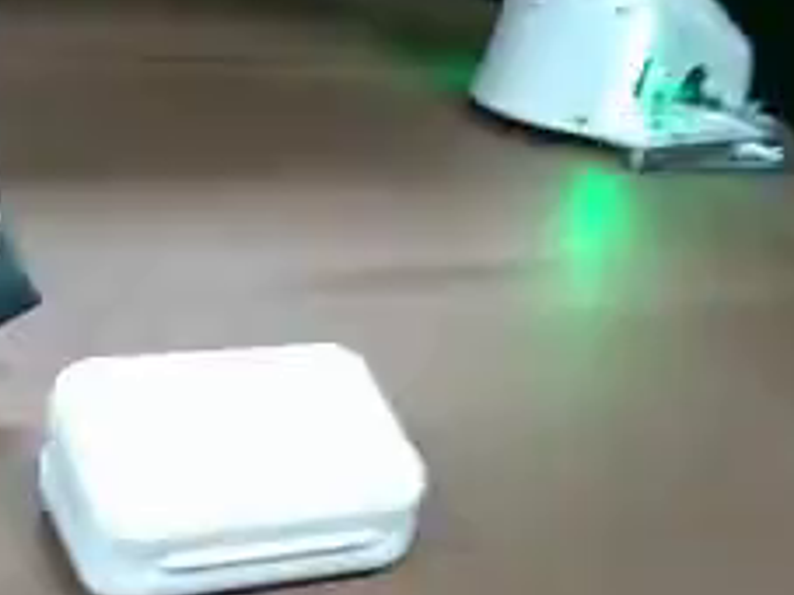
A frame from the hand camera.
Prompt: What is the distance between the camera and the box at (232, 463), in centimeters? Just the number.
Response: 40.9

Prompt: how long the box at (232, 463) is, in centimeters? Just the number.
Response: 12.0

